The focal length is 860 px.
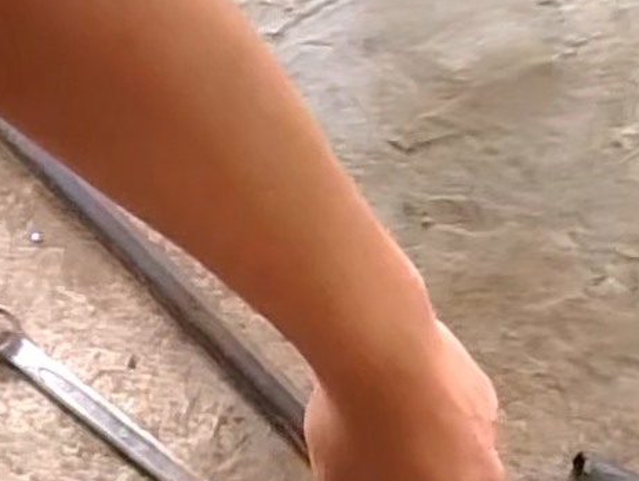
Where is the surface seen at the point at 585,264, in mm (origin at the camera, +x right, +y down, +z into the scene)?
(166, 15, 556)

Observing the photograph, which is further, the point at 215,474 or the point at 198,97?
the point at 215,474

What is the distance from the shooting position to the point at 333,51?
613 millimetres

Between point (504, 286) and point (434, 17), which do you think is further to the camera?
point (434, 17)

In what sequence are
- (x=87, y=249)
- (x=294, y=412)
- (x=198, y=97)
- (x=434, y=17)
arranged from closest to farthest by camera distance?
1. (x=198, y=97)
2. (x=294, y=412)
3. (x=87, y=249)
4. (x=434, y=17)

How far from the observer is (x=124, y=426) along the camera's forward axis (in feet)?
1.63

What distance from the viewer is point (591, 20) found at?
25.04 inches

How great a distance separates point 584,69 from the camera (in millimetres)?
615

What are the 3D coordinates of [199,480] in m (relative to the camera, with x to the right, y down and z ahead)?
(-0.069, 0.137, 0.486)

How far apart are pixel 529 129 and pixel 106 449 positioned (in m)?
0.34

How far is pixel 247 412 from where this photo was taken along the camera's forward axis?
19.90 inches

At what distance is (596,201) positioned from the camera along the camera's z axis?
1.878ft

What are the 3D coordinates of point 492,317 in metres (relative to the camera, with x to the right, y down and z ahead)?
(0.105, 0.047, 0.537)

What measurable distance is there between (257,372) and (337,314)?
217mm

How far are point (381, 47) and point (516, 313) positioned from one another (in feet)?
0.69

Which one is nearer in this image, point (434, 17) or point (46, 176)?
point (46, 176)

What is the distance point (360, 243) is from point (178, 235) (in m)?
0.06

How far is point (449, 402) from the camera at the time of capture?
326 mm

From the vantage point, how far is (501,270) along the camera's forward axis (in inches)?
21.65

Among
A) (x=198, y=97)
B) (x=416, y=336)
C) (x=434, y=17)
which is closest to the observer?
(x=198, y=97)

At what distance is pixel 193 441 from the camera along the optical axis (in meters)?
0.50

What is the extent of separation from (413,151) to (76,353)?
25.5 cm

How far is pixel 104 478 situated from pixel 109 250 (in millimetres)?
139
